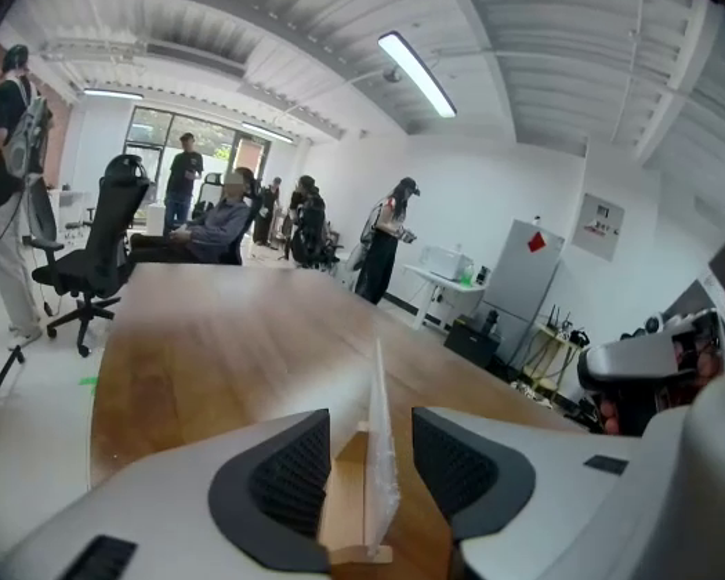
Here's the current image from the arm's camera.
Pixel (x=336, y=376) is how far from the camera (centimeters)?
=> 29.1 centimeters
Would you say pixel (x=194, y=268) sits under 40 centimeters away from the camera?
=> no
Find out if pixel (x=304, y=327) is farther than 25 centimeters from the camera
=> yes
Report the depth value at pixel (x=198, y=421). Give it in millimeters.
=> 154 millimeters
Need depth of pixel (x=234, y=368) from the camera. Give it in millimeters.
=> 241 millimeters
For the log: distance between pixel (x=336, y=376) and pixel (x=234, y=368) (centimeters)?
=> 14.2 centimeters
